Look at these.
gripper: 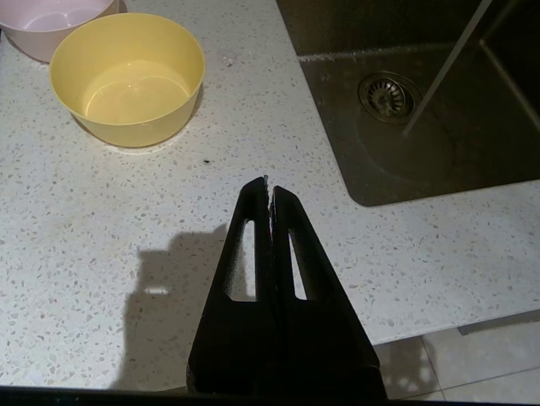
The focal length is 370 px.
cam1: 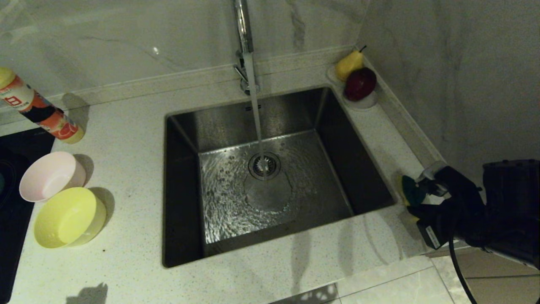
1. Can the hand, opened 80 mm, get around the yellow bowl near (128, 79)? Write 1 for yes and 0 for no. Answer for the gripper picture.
0
